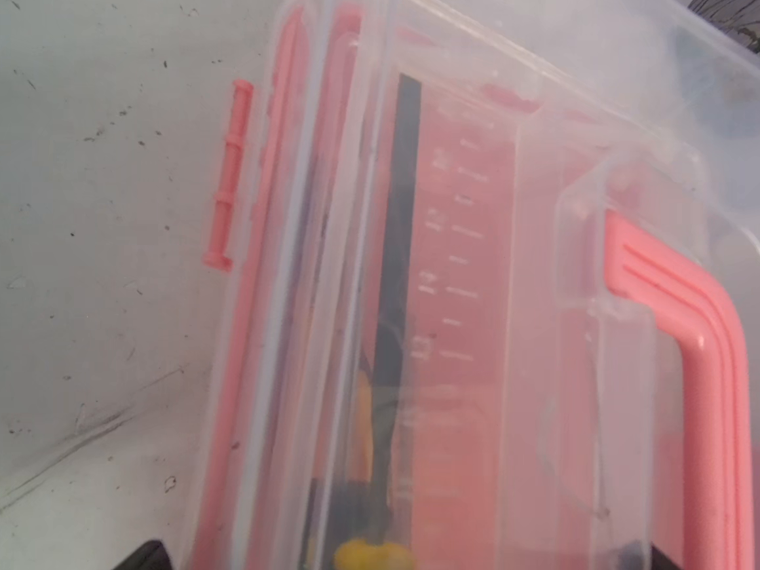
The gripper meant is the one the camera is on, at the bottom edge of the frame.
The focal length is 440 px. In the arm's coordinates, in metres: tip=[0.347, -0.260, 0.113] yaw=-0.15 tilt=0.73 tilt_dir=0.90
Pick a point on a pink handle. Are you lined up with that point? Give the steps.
Pink handle: at (704, 319)
Where the gripper would land if lowered straight down: (308, 484)
Error right in the picture ~ 0.065 m
Error up in the picture ~ 0.050 m
Picture right, in the arm's axes = (cos(yaw), sin(yaw)) = (cos(-0.15), sin(-0.15)) = (0.989, -0.149)
Picture up, in the arm's axes = (-sin(yaw), cos(yaw)) = (0.149, 0.989)
Move = error right * picture right + error up * picture up = 0.065 * (0.989, -0.149) + 0.050 * (0.149, 0.989) = (0.072, 0.040) m
New position = tip + move = (0.347, -0.260) + (0.072, 0.040) = (0.419, -0.220) m
Distance to move = sqrt(0.072**2 + 0.040**2) = 0.082 m
Lined up (within 0.02 m)? 0.082 >= 0.02, so no
